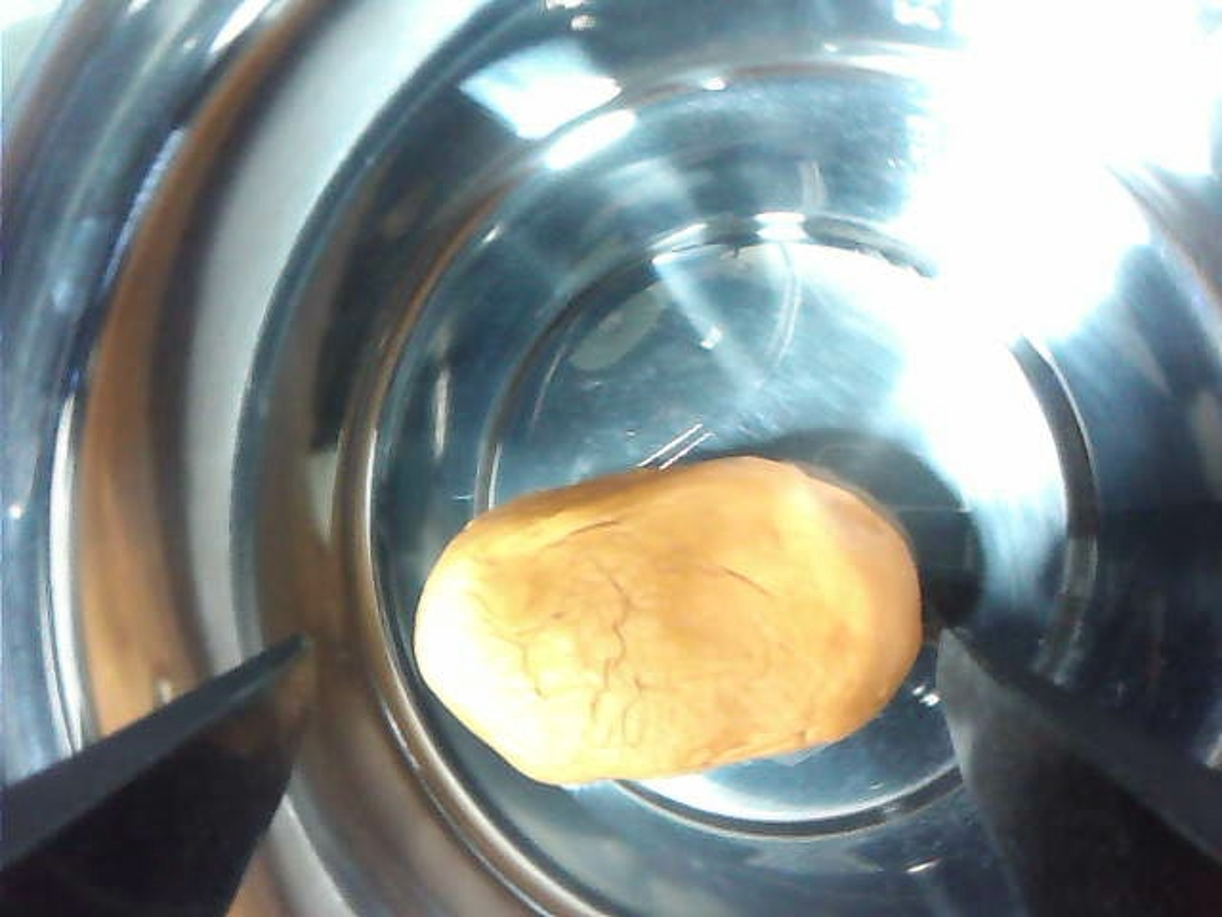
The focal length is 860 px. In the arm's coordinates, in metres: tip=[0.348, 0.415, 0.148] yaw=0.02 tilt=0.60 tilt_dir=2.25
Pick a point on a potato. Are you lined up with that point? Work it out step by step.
Potato: pixel (669, 612)
Spot straight below the gripper: (650, 656)
Offset right in the image: about 0.003 m
Offset up in the image: about 0.007 m
Image right, in the arm's axes = (cos(yaw), sin(yaw)) = (cos(0.02), sin(0.02)) = (1.000, 0.020)
Image up, in the arm's axes = (-sin(yaw), cos(yaw)) = (-0.020, 1.000)
Move = offset right * image right + offset up * image up = 0.003 * (1.000, 0.020) + 0.007 * (-0.020, 1.000) = (0.003, 0.007) m
Goal = tip + move = (0.348, 0.415) + (0.003, 0.007) = (0.351, 0.422) m
Distance to move = sqrt(0.003^2 + 0.007^2) = 0.008 m
Lined up (within 0.02 m)? 0.008 < 0.02, so yes
